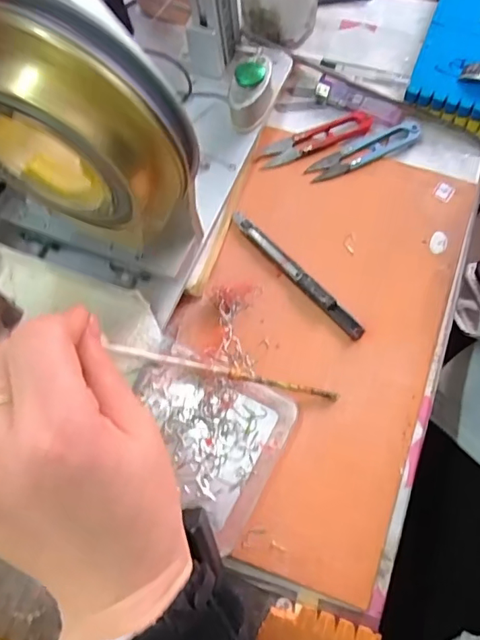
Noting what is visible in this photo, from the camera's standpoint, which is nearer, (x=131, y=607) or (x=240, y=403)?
(x=131, y=607)

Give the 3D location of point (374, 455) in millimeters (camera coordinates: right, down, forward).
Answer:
(90, 88, 315)

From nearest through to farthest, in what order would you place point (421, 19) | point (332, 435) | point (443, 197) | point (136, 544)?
1. point (136, 544)
2. point (332, 435)
3. point (443, 197)
4. point (421, 19)

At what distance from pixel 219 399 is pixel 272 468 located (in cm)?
5.8

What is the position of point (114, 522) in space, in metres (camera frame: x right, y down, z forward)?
(-0.045, 0.076, 0.193)

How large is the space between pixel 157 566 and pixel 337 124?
358mm

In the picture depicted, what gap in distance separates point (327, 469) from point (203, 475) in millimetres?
79

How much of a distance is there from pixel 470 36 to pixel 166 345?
1.223ft

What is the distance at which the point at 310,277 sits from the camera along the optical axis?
0.363m

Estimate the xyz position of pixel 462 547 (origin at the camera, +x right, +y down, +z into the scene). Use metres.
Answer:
(0.183, 0.186, 0.386)

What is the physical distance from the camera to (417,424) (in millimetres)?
323

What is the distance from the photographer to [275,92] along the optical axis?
0.426 meters

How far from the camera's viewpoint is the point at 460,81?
1.319ft

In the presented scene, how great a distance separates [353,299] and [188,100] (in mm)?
207

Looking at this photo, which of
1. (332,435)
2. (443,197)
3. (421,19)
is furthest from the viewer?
(421,19)

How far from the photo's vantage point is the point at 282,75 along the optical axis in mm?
432

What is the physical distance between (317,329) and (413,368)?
0.072 m

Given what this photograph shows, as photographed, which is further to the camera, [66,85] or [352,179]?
[352,179]

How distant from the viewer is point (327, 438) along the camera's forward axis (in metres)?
0.323

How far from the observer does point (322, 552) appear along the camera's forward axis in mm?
296

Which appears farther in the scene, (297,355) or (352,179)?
(352,179)

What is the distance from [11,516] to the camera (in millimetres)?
189

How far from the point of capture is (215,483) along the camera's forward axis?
317 millimetres
